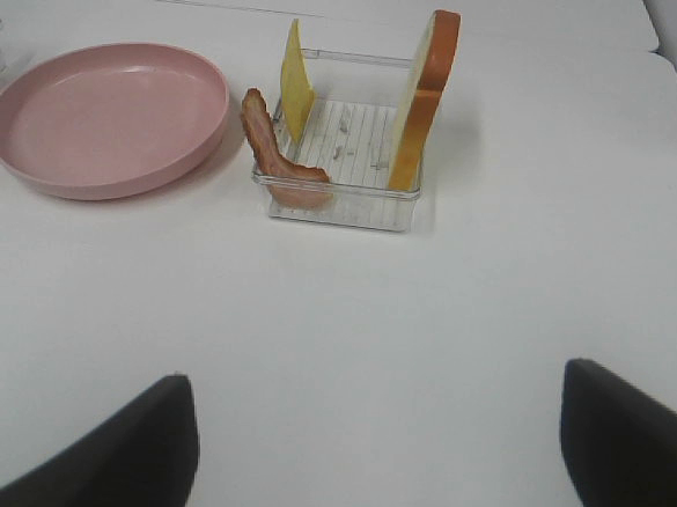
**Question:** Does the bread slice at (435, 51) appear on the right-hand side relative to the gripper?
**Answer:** yes

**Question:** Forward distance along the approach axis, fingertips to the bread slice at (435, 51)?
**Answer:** 34.0 cm

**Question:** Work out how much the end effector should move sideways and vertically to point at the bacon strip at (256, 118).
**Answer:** left: 7.9 cm; up: 1.4 cm

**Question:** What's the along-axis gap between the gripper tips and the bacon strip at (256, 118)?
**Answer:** 34.7 cm

